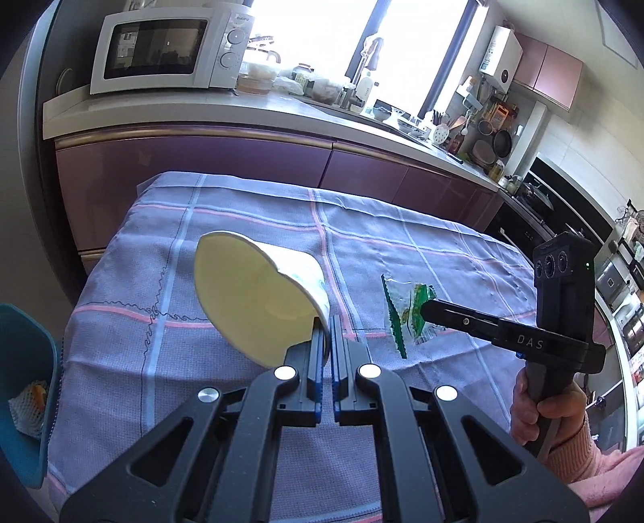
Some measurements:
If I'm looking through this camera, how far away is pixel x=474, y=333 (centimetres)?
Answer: Its depth is about 16.0 centimetres.
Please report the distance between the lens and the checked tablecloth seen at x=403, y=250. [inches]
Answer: Depth: 14.3 inches.
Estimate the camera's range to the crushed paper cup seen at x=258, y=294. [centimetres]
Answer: Depth: 14.2 centimetres.
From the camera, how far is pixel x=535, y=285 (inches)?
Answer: I'd say 7.6 inches.
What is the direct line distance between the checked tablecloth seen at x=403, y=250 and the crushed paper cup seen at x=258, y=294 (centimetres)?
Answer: Somewhere around 27.3 centimetres.
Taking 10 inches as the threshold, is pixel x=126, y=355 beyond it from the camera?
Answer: Nope
